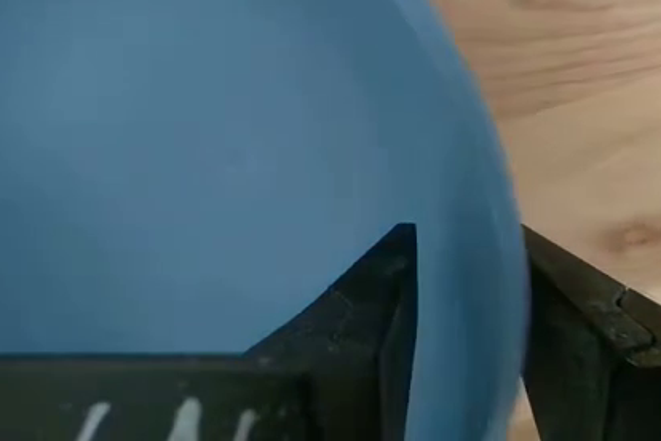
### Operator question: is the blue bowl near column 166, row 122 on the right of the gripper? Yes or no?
no

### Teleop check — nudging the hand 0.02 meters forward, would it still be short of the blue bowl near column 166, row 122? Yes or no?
yes

